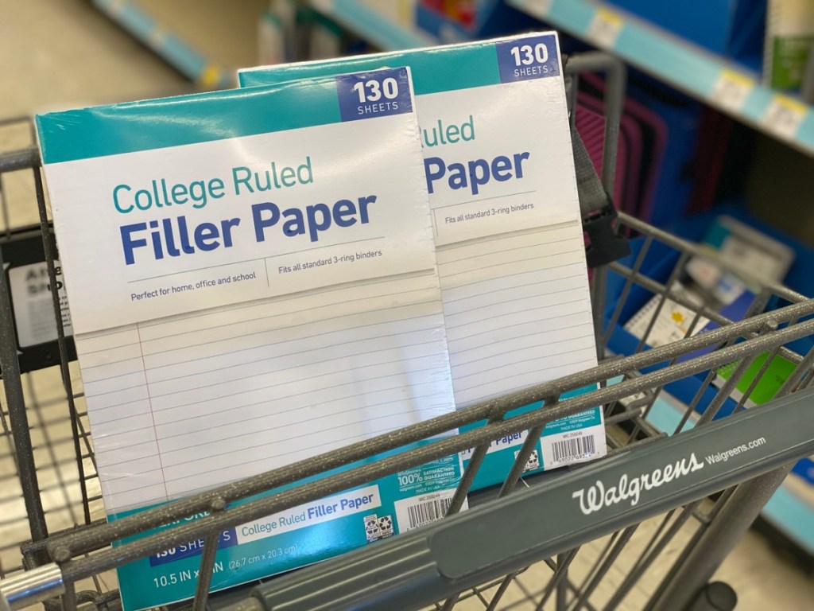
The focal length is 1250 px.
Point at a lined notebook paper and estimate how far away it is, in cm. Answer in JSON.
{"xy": [253, 300], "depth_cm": 63.0}
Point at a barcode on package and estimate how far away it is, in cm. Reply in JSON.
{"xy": [422, 509], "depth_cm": 66.7}
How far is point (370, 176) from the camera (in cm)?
64.2
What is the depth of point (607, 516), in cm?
58.5
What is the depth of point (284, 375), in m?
0.642
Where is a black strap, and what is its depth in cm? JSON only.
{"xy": [596, 210], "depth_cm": 75.4}
